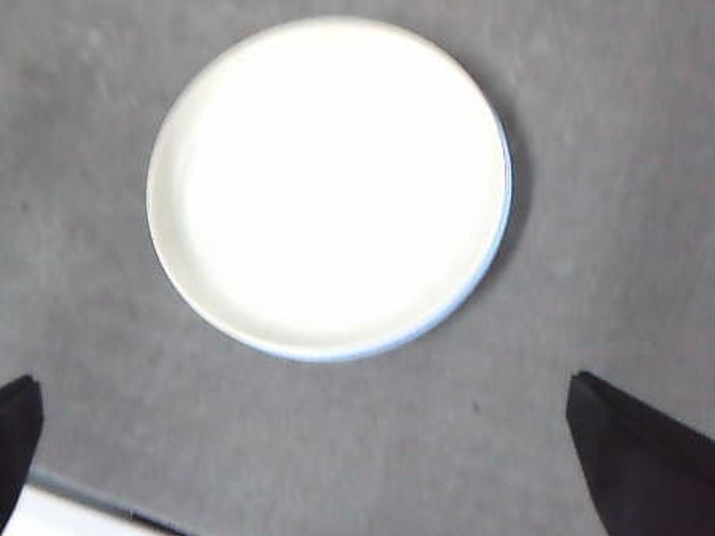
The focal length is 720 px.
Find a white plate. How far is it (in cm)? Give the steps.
Location: (328, 180)
Opposite edges: (172, 282), (482, 97)
Apparent size = √((482 - 172)² + (282 - 97)²) = 361 px
True size ≈ 20.2 cm
Distance = focal length · true size / apparent size = 720 · 20.2 / 361 = 40.3 cm
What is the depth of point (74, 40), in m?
0.525
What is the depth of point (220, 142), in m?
0.449
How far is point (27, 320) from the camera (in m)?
0.458
